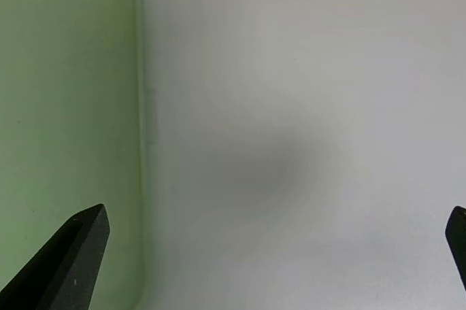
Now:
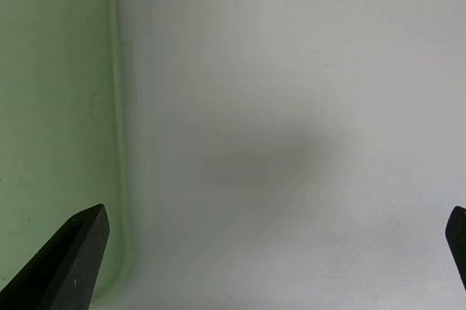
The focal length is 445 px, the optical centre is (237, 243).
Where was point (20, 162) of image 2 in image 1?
[52, 195]
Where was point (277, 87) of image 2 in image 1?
[284, 130]
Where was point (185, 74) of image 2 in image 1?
[202, 118]
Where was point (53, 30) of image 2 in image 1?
[85, 80]
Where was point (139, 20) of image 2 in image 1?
[161, 71]
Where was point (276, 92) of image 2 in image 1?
[284, 134]
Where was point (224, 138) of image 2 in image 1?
[236, 175]
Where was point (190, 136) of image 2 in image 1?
[206, 173]
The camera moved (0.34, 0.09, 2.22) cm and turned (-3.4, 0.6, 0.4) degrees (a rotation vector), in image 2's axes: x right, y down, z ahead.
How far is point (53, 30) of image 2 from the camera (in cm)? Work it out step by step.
Same point in image 1: (85, 80)
Lens distortion: small
Corrected for the turn = (85, 80) rotated by (3.4, -0.6, -0.4) degrees = (75, 50)
Disparity in x = 75 - 53 = 22 px
Pixels from centre = 75 - 237 = -162 px
Depth = (focal length * move right - pixels from centre * move ahead) / disparity = (445 * 0.34 - (-162) * 2.22) / 22 = (151.3 - (-359.64)) / 22 = 510.94 / 22 = 23.2 cm
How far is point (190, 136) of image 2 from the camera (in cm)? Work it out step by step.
Same point in image 1: (206, 173)
Lens distortion: small
Corrected for the turn = (206, 173) rotated by (3.4, -0.6, -0.4) degrees = (200, 146)
Disparity in x = 200 - 190 = 10 px
Pixels from centre = 200 - 237 = -37 px
Depth = (focal length * move right - pixels from centre * move ahead) / disparity = (445 * 0.34 - (-37) * 2.22) / 10 = (151.3 - (-82.14)) / 10 = 233.44 / 10 = 23.3 cm
